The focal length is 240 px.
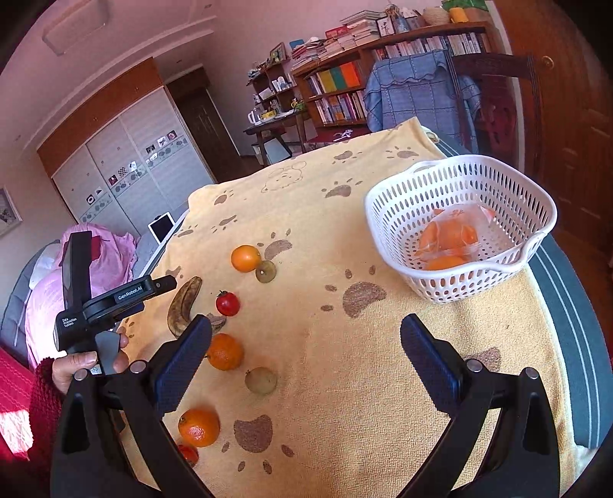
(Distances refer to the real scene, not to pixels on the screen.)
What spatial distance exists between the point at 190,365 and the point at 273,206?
0.375 m

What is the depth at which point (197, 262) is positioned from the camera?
40.9cm

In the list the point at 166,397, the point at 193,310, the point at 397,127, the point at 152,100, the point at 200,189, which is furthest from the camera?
the point at 152,100

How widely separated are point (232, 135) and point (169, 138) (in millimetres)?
2142

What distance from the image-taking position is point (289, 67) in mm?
1894

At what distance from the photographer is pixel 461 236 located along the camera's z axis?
0.171m

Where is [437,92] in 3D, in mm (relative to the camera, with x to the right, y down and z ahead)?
(589, -701, 740)

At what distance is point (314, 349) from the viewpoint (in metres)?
0.209

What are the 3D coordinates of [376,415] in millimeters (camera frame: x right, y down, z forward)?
(55, 124, 141)

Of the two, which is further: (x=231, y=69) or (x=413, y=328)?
(x=231, y=69)

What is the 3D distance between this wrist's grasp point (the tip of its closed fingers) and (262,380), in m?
0.100

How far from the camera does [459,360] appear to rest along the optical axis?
2.58 inches

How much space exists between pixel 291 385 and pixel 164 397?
0.488ft

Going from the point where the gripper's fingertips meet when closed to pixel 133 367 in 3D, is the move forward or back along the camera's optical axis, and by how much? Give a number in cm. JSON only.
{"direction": "back", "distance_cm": 6.8}

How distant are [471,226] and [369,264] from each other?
4.77 inches

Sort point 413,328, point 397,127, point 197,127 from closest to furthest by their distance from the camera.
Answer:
point 413,328, point 397,127, point 197,127

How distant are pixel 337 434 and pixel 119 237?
2.515m

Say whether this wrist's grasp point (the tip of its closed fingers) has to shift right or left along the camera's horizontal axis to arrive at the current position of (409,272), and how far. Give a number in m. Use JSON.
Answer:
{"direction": "right", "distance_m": 0.066}

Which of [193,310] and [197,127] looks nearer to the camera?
[193,310]

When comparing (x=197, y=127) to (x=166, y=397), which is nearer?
(x=166, y=397)

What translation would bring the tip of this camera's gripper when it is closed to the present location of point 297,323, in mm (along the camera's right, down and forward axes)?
(-8, 39, 109)

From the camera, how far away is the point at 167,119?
2719 millimetres

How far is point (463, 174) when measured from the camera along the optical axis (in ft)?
0.735

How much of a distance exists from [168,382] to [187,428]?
0.146 metres

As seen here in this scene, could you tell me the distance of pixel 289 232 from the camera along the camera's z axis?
366 millimetres

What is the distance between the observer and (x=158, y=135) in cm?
275.3

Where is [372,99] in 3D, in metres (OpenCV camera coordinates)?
(0.368, -0.812, 1.038)
